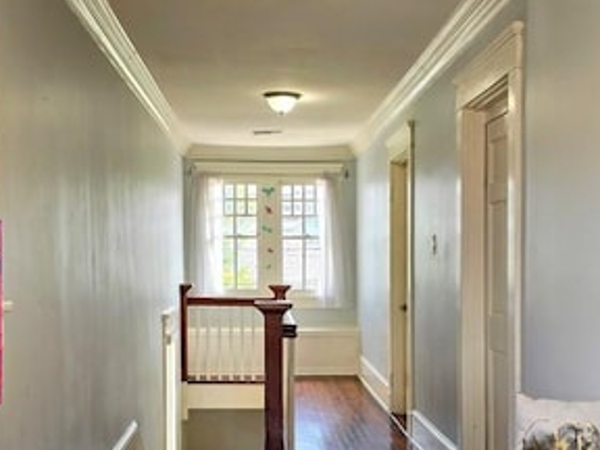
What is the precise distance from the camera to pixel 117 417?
422 cm

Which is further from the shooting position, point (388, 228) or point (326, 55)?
point (388, 228)

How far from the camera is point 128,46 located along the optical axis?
4.59 metres

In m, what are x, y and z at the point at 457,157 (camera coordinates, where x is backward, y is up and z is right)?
(-4.36, 0.35, 0.83)

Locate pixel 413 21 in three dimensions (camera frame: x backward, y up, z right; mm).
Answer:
(-4219, 1011, 571)

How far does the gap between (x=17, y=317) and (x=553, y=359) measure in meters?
1.81

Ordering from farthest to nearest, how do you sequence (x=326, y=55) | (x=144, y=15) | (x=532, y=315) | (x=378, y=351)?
(x=378, y=351)
(x=326, y=55)
(x=144, y=15)
(x=532, y=315)

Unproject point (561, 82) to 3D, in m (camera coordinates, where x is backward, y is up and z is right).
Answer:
(-2.86, 0.48, 0.90)

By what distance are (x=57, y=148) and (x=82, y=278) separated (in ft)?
2.09

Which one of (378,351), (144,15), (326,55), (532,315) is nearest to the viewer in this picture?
(532,315)

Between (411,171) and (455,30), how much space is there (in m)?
1.71

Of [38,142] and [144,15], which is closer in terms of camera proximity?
[38,142]

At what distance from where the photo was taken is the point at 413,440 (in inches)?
216

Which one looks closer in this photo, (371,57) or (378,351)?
(371,57)

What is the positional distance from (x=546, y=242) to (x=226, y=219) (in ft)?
20.8

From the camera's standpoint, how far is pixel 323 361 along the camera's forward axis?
887 cm

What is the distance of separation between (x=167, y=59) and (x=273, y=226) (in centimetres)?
422

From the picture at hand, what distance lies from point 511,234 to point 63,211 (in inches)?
70.8

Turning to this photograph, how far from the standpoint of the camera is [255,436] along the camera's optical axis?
24.0 feet

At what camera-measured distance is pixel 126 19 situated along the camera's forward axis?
415 cm

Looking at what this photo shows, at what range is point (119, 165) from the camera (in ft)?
15.0

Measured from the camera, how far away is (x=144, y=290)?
549cm

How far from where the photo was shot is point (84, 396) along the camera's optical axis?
342 cm
